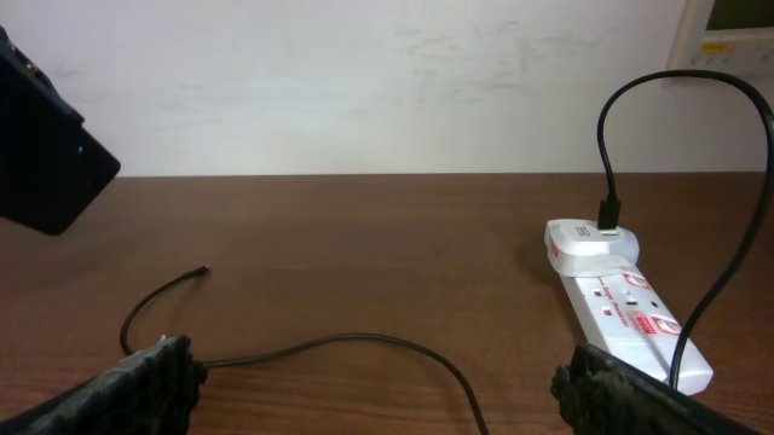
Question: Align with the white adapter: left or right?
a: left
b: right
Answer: b

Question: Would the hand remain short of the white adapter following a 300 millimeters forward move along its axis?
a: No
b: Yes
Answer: a

